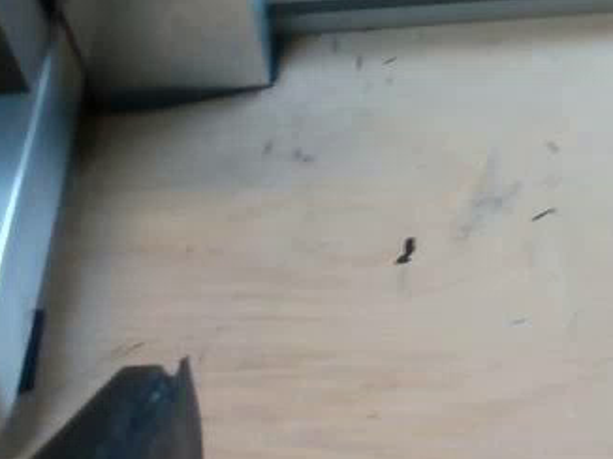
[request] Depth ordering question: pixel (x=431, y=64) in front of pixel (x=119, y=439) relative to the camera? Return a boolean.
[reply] false
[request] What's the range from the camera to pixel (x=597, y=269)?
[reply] 42.2 centimeters
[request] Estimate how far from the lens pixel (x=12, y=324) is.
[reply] 40.2 centimeters
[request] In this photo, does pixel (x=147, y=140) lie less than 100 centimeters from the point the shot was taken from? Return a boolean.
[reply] true
